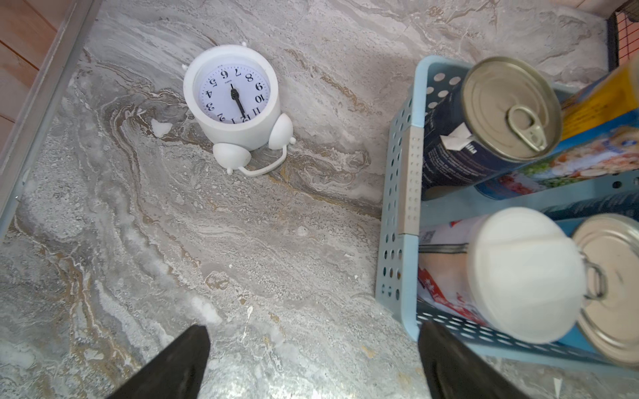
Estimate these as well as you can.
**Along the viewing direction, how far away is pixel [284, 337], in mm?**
210 mm.

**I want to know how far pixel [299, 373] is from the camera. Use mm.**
Approximately 206 mm.

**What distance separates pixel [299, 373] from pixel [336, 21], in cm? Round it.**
That's roughly 37 cm.

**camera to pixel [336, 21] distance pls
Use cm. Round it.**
Roughly 28 cm.

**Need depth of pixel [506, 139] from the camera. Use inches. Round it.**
About 6 in.

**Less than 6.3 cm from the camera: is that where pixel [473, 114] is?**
No

